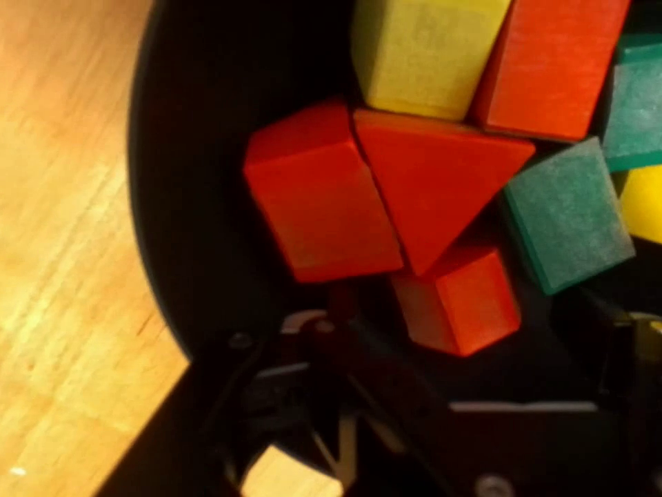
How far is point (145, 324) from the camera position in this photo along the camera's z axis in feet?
0.644

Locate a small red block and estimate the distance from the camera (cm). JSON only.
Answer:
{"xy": [466, 303], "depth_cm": 13.9}

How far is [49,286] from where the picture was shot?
191mm

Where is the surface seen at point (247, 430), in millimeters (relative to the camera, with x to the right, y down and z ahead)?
(-18, 39, 111)

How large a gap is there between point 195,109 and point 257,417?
2.80 inches

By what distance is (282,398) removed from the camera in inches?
4.53

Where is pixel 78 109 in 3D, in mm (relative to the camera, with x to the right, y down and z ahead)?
(-79, -44, 167)

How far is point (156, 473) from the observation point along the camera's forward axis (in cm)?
8.0

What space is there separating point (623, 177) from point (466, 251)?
0.049 m

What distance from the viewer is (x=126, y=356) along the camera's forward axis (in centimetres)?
20.2

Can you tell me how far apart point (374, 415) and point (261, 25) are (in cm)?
9.8

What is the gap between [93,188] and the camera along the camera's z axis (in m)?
0.177

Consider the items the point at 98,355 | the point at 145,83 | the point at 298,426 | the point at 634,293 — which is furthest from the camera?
the point at 98,355

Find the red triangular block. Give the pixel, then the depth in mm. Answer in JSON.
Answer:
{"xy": [438, 179], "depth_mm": 123}

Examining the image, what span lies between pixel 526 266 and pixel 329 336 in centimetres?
6.8

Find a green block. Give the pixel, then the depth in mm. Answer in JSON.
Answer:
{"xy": [569, 210], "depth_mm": 133}

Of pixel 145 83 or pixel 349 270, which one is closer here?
pixel 145 83

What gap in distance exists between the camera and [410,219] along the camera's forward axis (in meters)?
0.128

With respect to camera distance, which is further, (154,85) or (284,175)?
(284,175)

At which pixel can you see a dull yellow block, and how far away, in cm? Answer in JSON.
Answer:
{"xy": [436, 63], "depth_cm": 11.3}

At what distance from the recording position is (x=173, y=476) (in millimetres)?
79
